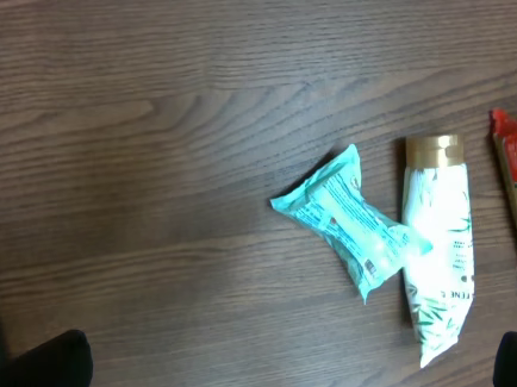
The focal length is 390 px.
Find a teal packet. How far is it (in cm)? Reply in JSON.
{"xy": [374, 243], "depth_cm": 32.9}
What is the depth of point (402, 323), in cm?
38.5
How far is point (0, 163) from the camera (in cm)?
30.9
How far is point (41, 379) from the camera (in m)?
0.078
